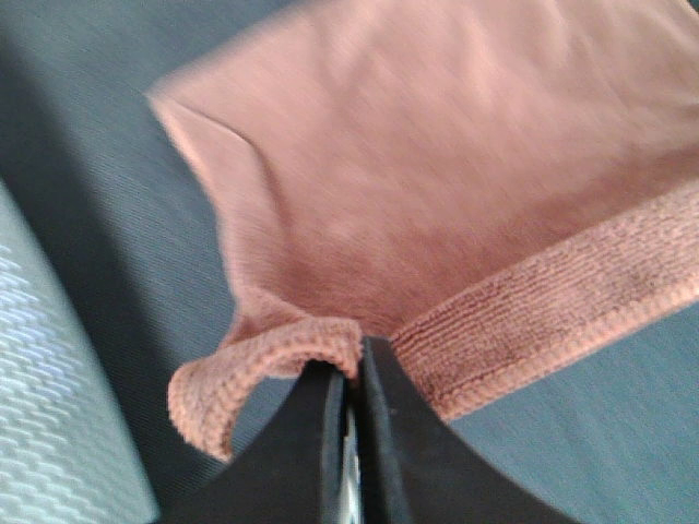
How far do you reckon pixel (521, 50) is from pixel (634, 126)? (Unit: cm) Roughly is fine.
8
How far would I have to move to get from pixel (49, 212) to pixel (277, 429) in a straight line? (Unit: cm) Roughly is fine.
29
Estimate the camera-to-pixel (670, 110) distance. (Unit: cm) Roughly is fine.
30
